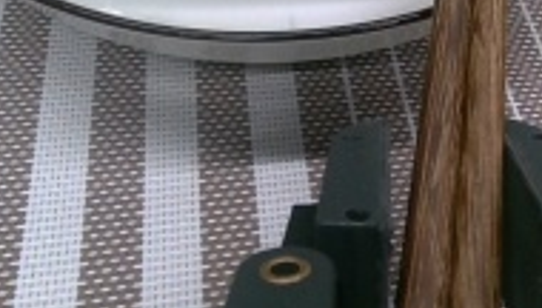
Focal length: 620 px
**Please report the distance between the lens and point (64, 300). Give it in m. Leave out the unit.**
0.122

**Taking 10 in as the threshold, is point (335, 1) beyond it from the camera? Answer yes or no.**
No

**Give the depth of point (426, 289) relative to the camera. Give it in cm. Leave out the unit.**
7.4

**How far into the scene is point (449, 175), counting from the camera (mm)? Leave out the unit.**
82

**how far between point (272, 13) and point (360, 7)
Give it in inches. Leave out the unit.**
0.8

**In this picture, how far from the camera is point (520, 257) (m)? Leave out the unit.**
0.077

